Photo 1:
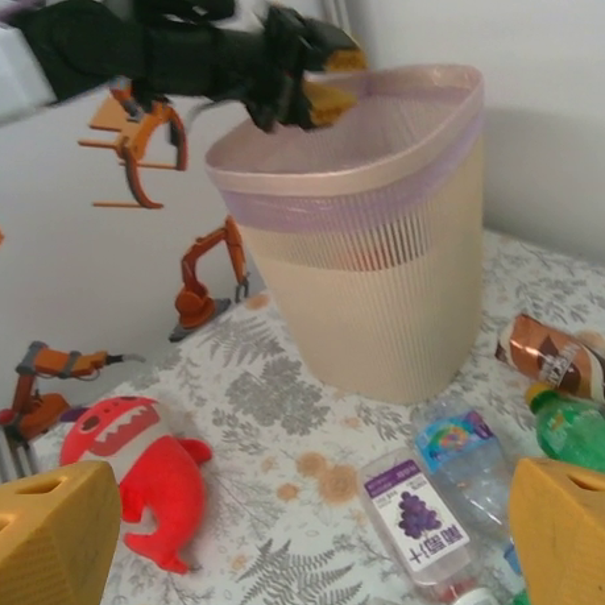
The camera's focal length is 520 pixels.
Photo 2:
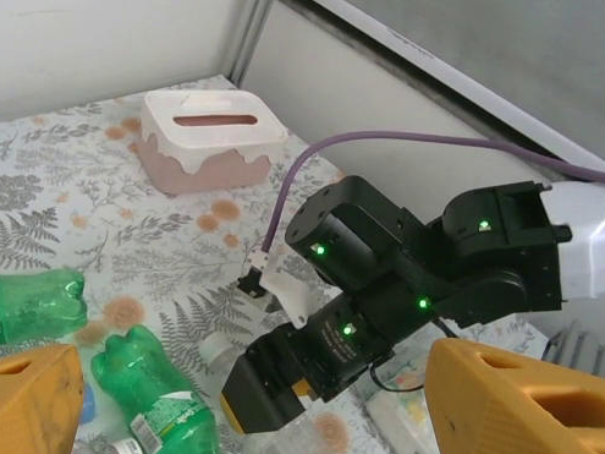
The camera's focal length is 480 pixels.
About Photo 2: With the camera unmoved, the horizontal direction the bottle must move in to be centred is right.
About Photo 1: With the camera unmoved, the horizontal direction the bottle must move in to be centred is left.
